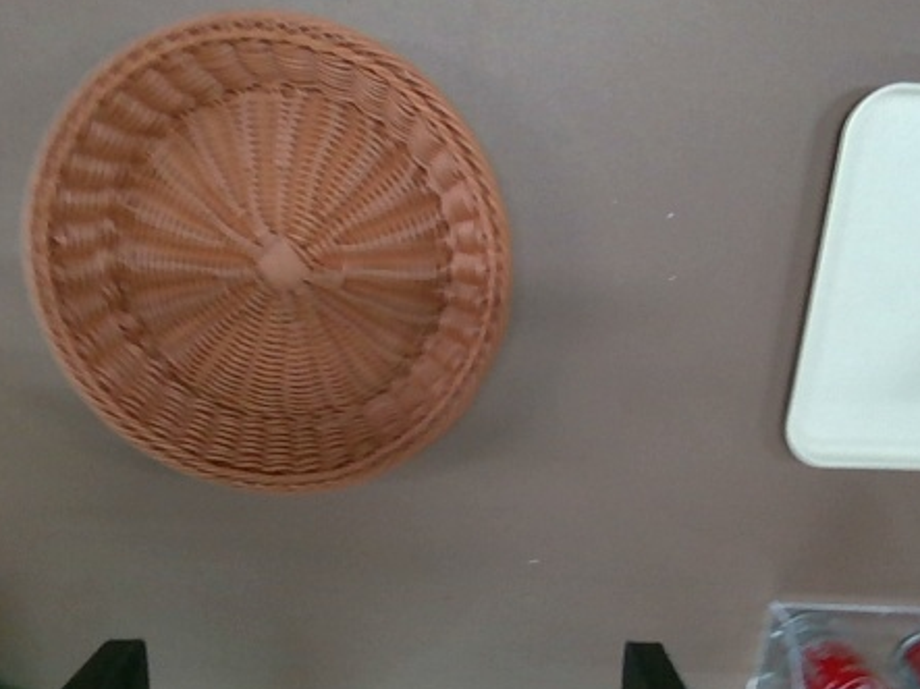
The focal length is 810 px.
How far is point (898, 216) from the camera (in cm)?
53.9
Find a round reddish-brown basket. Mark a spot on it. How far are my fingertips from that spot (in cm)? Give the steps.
Where the fingertips would meet: pixel (392, 654), depth: about 16.3 cm
Round reddish-brown basket: pixel (268, 250), depth: about 53.3 cm
Ahead = object depth - fingertip depth = 53.3 - 16.3 = 37.0 cm
Right of the fingertips: about -10.9 cm
Down from the fingertips: about -15.0 cm
Straight-line distance = sqrt(ahead^2 + right^2 + down^2) = sqrt(37.0^2 + (-10.9)^2 + (-15.0)^2) = 41.4 cm
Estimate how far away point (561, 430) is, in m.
0.585
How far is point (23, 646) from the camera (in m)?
0.632
